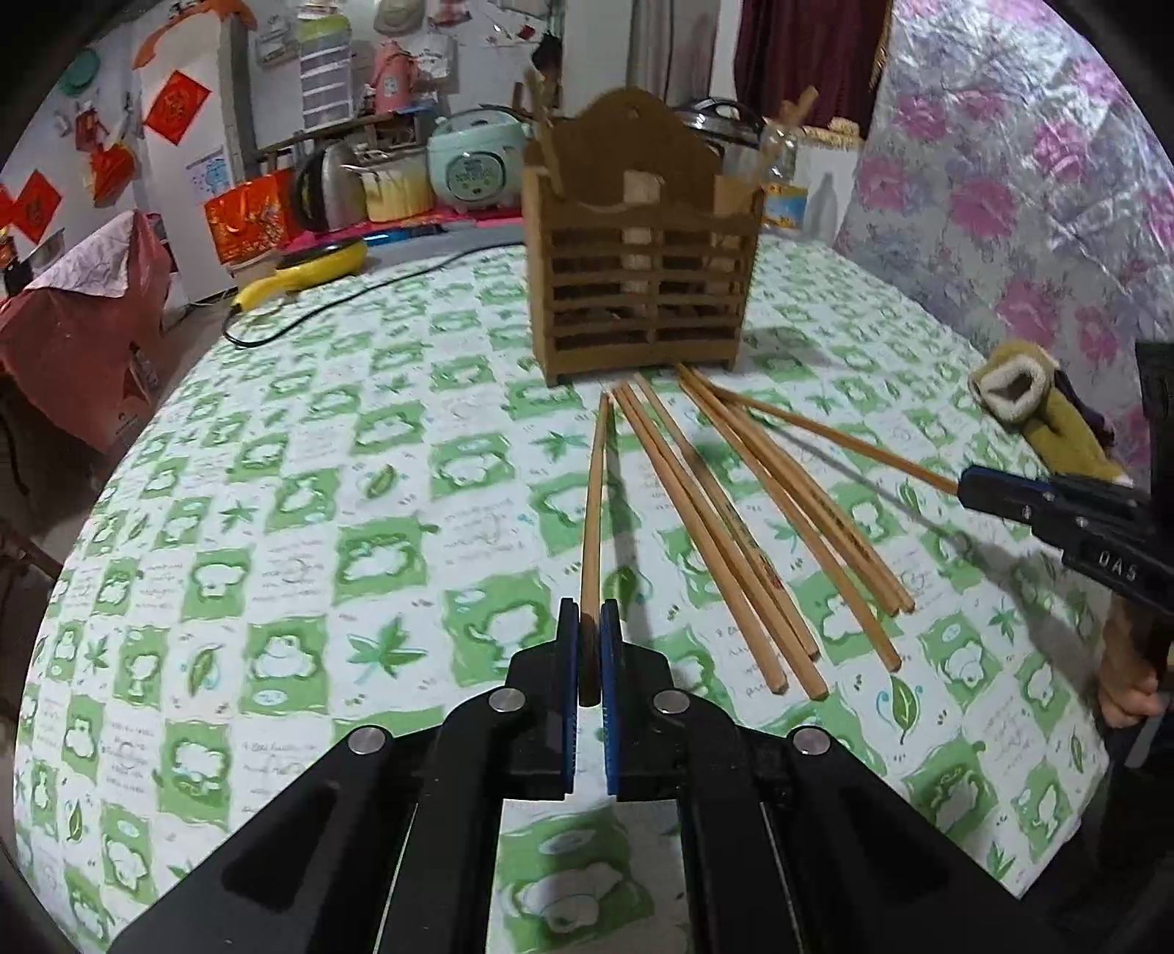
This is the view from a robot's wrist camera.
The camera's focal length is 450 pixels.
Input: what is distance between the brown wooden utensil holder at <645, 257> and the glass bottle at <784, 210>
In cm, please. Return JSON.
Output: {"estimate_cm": 66.0}
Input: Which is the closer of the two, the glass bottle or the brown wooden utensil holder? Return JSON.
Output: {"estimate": "brown wooden utensil holder"}
